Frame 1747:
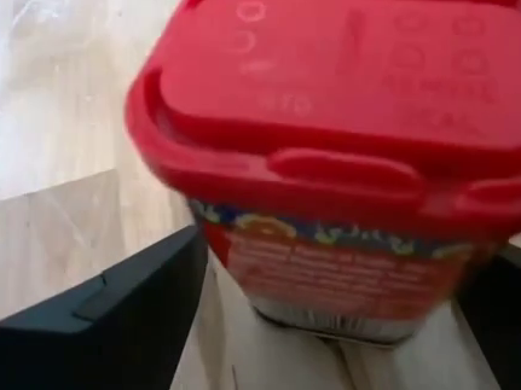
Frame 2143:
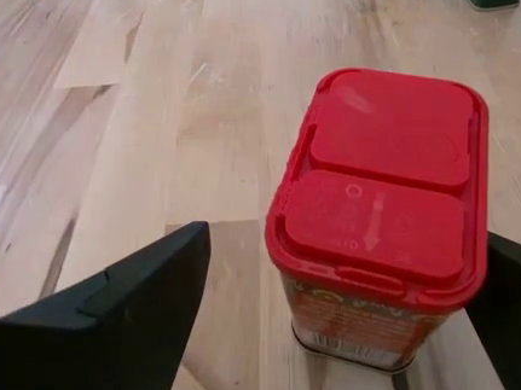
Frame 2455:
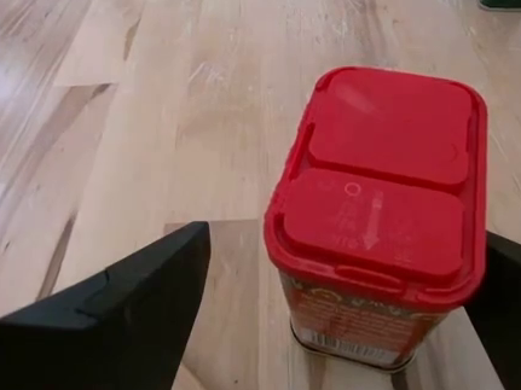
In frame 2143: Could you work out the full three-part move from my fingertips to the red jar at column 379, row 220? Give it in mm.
6 millimetres to the right / 19 millimetres up / 23 millimetres back
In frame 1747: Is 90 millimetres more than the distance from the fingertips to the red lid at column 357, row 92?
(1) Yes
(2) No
1
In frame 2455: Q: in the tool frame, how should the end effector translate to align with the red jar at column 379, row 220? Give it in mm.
7 millimetres to the right / 19 millimetres up
